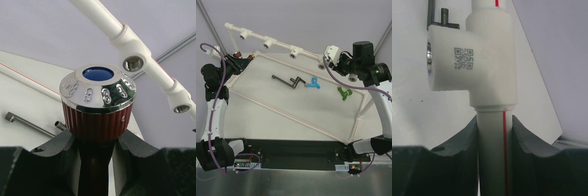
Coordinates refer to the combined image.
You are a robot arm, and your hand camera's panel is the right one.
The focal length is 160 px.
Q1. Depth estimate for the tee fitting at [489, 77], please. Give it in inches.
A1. It's 4 inches away.

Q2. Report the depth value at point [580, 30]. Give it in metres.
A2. Its depth is about 0.47 metres.

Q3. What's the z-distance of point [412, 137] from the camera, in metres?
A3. 0.43 metres.

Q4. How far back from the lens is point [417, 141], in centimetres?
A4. Roughly 43 centimetres from the viewpoint.

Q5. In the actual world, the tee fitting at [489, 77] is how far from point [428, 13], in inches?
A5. Best guess: 18 inches.

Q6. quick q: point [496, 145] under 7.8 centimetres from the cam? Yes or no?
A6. no

